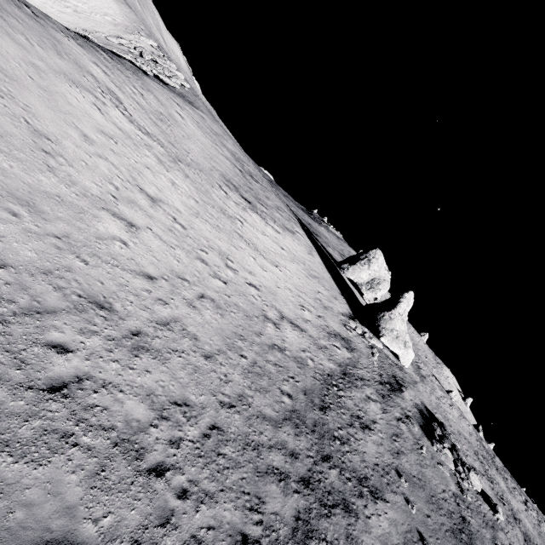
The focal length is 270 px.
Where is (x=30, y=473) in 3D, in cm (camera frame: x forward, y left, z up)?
(531, 472, -392)

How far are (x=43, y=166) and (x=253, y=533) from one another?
560 inches

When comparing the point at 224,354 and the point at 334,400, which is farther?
the point at 334,400

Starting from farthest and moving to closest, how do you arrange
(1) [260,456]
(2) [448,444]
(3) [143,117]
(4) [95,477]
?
1. (2) [448,444]
2. (3) [143,117]
3. (1) [260,456]
4. (4) [95,477]

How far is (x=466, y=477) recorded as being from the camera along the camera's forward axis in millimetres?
19422

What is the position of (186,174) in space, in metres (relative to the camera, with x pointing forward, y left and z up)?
(19.67, 6.18, 7.10)

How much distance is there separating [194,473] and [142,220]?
10628 mm

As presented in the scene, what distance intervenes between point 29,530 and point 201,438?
14.4ft

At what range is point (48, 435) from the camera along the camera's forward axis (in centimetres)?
591

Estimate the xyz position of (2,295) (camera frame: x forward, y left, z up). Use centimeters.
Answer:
(686, 678, -59)

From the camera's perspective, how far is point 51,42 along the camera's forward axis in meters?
14.8

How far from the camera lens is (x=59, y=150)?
1128 centimetres

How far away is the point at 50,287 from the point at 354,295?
3327 cm

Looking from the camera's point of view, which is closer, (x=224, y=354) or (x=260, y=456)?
(x=260, y=456)

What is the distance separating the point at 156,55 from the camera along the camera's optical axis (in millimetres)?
47062

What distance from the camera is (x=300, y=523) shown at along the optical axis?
9109 millimetres

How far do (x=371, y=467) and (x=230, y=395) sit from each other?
899 centimetres

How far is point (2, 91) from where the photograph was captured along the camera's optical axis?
10461 mm

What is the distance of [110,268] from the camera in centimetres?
1005

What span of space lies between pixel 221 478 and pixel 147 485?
93.1 inches

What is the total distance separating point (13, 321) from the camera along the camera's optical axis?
670cm

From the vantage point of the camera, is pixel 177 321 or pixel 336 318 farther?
pixel 336 318

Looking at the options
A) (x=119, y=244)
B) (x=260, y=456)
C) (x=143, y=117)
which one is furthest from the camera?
(x=143, y=117)
